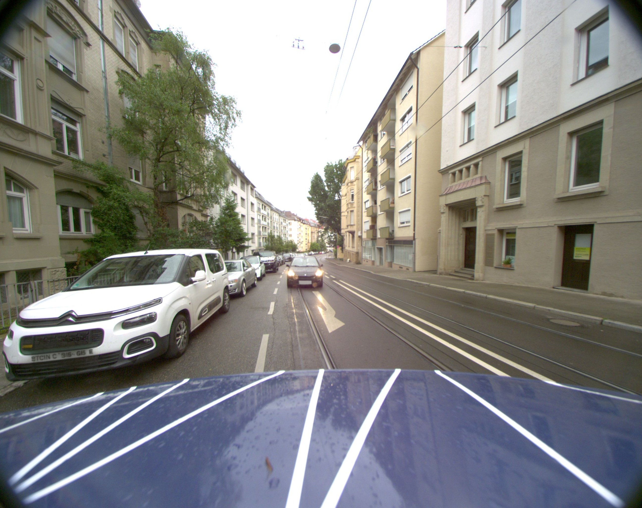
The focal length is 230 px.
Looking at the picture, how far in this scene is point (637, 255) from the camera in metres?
6.15

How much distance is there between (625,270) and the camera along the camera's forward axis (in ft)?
21.0

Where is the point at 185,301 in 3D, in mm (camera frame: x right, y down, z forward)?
(-2396, 777, 3944)

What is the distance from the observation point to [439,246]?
14.1 metres

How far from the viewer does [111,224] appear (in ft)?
32.4

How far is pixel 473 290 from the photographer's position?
8.98 m

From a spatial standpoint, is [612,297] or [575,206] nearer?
[612,297]

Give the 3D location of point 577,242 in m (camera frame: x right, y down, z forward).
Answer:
(8.77, -0.48, 7.75)

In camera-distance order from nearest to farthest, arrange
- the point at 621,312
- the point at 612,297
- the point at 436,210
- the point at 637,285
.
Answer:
the point at 621,312, the point at 637,285, the point at 612,297, the point at 436,210

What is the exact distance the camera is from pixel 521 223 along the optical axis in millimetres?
9264

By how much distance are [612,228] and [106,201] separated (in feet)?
65.4

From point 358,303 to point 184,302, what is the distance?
5139mm

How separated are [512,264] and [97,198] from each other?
63.7 feet

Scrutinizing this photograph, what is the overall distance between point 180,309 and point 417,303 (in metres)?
6.73

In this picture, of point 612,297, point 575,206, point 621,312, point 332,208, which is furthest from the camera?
point 332,208

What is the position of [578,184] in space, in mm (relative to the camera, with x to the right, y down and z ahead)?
(9384, -2637, 8258)

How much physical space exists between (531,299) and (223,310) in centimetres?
943

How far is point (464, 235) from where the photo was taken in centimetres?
1314

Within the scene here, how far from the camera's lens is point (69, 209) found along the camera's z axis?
9.73 metres

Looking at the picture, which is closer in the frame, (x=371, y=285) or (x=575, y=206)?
(x=575, y=206)

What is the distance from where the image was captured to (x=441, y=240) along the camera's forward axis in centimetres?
1391

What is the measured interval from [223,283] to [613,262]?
11315 mm

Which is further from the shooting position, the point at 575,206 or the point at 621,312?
the point at 575,206
